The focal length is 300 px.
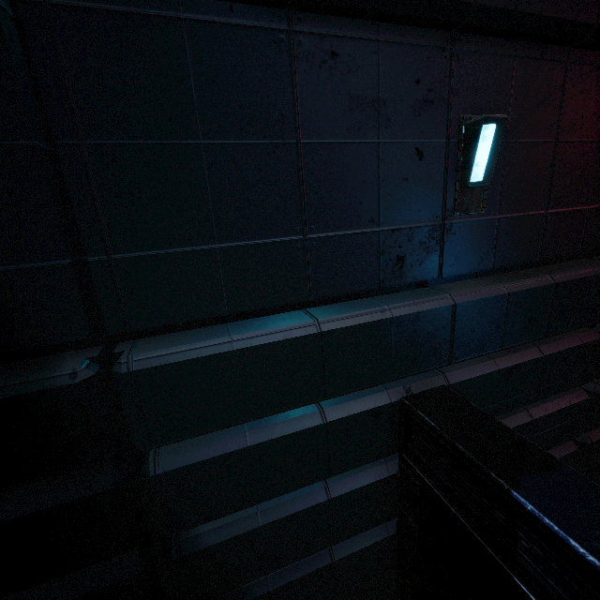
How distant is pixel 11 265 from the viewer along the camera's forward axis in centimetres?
199

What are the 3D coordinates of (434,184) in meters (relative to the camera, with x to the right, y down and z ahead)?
(1.31, -1.12, 2.91)

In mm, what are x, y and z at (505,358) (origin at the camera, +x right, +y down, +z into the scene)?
(2515, 716, 3666)

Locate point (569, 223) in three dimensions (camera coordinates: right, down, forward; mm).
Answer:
(3304, -937, 3678)

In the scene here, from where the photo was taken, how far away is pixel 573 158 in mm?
3438

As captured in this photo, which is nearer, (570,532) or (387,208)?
(570,532)

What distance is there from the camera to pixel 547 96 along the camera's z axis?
10.2 feet

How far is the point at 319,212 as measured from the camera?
2598 millimetres

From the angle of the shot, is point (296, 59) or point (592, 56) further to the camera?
point (592, 56)

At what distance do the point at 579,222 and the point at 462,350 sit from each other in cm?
232

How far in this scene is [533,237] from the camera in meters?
3.53

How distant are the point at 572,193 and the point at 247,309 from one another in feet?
13.3

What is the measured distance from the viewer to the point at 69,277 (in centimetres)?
211

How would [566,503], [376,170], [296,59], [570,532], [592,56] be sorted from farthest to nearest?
1. [592,56]
2. [376,170]
3. [296,59]
4. [566,503]
5. [570,532]

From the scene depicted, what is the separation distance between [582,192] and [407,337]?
2.95 meters

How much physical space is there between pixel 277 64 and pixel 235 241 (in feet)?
4.38

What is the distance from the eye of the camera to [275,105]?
2.28 meters

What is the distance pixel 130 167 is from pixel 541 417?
218 inches

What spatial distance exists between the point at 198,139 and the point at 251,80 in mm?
585

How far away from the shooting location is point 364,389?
10.1 ft

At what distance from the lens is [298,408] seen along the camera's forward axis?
9.86 ft

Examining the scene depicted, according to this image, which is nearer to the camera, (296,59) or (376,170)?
(296,59)

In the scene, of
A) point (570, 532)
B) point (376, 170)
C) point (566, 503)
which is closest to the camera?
point (570, 532)
